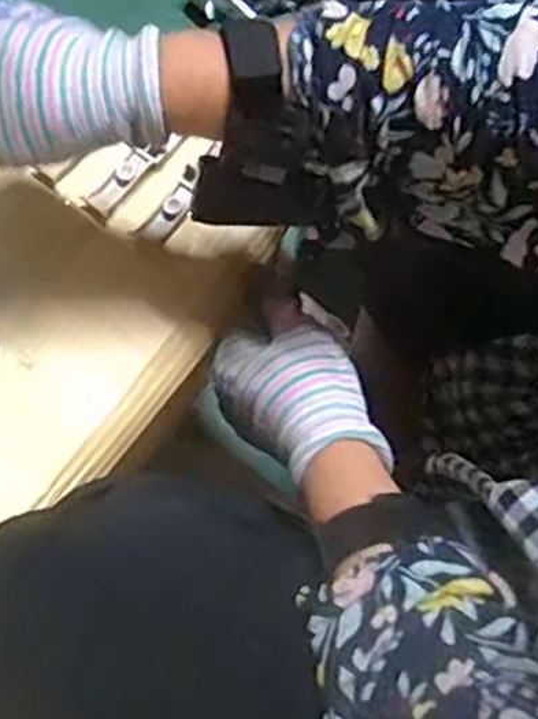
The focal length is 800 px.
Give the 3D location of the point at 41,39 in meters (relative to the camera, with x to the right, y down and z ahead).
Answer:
(-0.095, -0.135, 0.314)

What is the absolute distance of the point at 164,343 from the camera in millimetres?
444

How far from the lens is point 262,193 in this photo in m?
0.373

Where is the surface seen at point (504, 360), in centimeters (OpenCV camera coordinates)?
(12.8, -0.3, 47.8)

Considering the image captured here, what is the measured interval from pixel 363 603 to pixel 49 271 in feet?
0.752

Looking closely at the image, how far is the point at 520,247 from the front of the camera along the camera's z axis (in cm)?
37.8

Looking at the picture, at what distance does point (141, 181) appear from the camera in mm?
466

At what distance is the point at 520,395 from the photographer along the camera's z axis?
47.1cm

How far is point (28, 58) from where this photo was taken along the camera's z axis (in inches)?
12.30

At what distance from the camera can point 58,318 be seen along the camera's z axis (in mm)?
437

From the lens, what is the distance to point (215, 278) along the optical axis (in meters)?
0.464

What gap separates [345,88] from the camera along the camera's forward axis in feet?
1.047

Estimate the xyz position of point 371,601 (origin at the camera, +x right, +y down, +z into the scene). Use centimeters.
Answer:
(3.9, 9.5, 35.8)

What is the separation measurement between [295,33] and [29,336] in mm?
221
